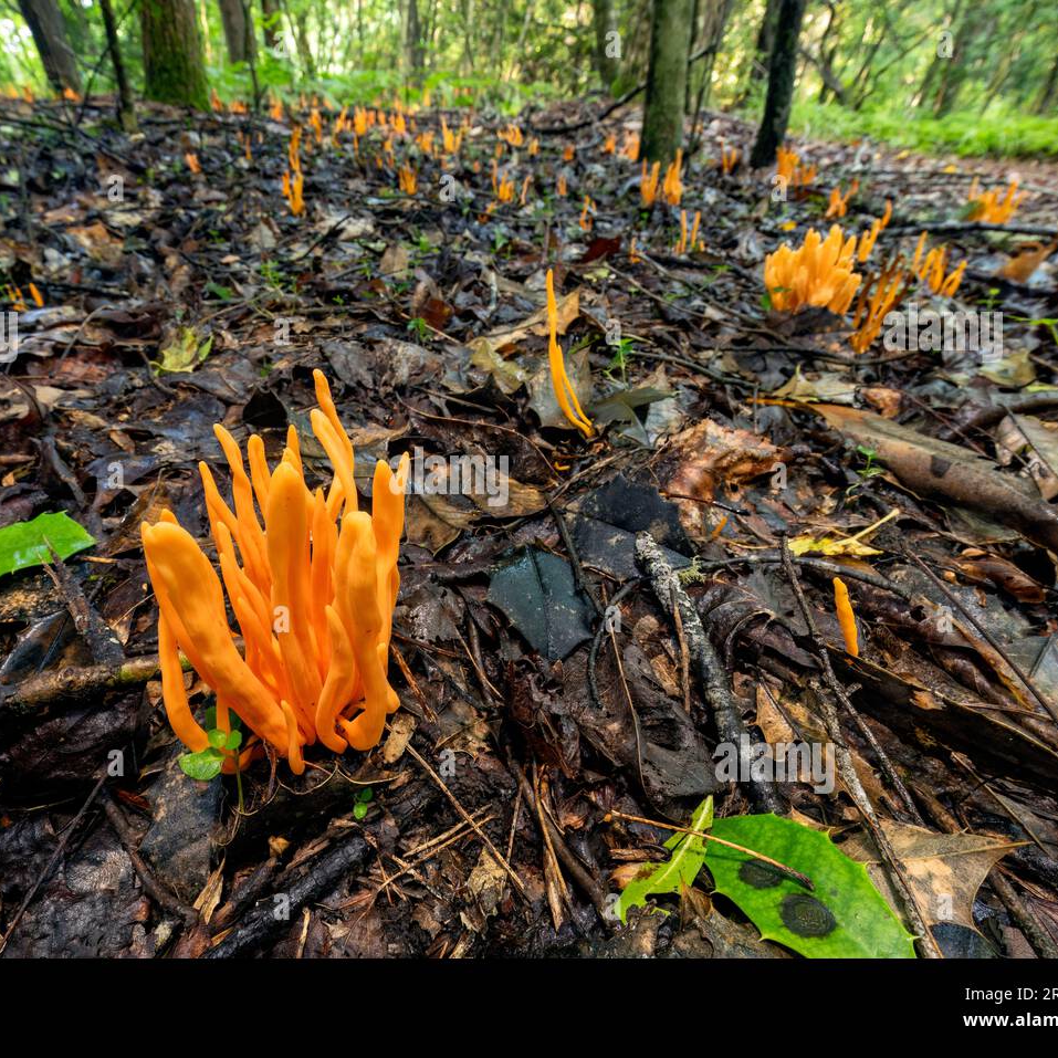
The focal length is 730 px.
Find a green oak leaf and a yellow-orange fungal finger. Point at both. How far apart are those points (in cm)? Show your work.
Green oak leaf: at (798, 905), depth ~ 15.7 cm
Yellow-orange fungal finger: at (292, 587), depth ~ 15.7 cm
Difference across the image ~ 12.8 cm
Depth difference = 15.7 - 15.7 = 0.0 cm
Total distance = sqrt(difference across the image**2 + depth difference**2) = sqrt(12.8**2 + 0.0**2) = 12.8 cm
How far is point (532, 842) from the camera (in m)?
0.177
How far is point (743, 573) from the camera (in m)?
0.229
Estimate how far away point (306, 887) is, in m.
0.168
